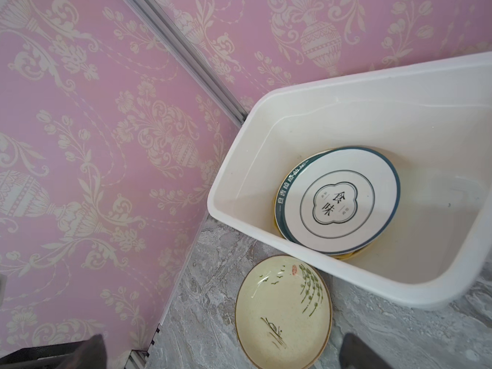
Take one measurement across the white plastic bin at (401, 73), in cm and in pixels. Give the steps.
Physical size ≈ 23.3 cm
Edge pixels: (327, 272), (420, 63)
Size in pixels = sqrt((420 - 327)^2 + (272 - 63)^2) = 229 px
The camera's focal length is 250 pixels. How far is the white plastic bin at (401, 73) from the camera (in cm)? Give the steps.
Depth = focal length * physical size / size in pixels = 250 * 23.3 / 229 = 25.4 cm
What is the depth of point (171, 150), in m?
0.69
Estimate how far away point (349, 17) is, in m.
0.44
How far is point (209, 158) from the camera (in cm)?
77.7
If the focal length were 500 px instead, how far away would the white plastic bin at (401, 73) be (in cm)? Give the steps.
Depth = focal length * physical size / size in pixels = 500 * 23.3 / 229 = 50.9 cm
